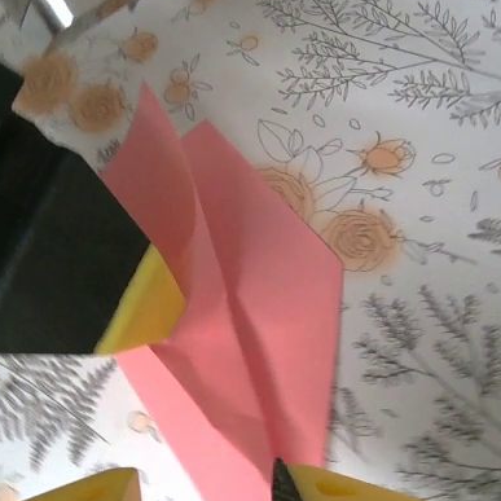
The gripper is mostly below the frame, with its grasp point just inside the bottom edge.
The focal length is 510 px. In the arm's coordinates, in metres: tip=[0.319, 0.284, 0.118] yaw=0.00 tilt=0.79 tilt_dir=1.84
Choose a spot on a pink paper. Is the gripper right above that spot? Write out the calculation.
Pink paper: pixel (233, 390)
Where the gripper would land: (281, 474)
Error right in the image ≈ -0.016 m
Error up in the image ≈ 0.032 m
Image right, in the arm's axes = (cos(yaw), sin(yaw)) = (cos(0.00), sin(0.00)) = (1.000, 0.000)
Image up, in the arm's axes = (-sin(yaw), cos(yaw)) = (0.000, 1.000)
Move = error right × image right + error up × image up = -0.016 × (1.000, 0.000) + 0.032 × (0.000, 1.000) = (-0.016, 0.032) m
New position = tip + move = (0.319, 0.284) + (-0.016, 0.032) = (0.303, 0.316) m
Distance to move = √((-0.016)² + 0.032²) = 0.036 m
Lined up (within 0.02 m)? 0.036 ≥ 0.02, so no
